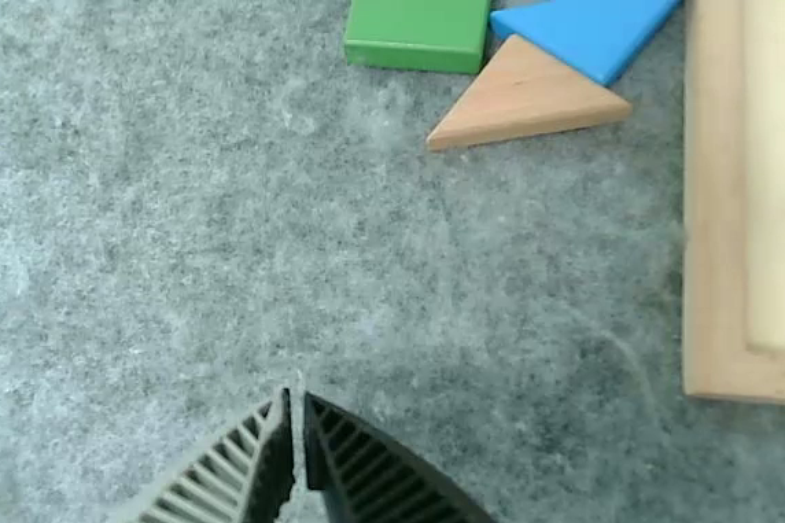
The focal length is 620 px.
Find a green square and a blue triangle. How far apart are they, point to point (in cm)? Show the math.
Green square: pixel (416, 30), depth ≈ 9.6 cm
Blue triangle: pixel (579, 28), depth ≈ 9.4 cm
Difference in the image plane ≈ 2.4 cm
Depth difference = 9.6 - 9.4 = 0.2 cm
Total distance = √(difference in the image plane² + depth difference²) = √(2.4² + 0.2²) = 2.4 cm
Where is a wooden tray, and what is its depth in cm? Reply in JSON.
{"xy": [717, 205], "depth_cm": 8.6}
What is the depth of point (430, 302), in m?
0.094
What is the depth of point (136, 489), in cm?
9.4
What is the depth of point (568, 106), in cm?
9.3
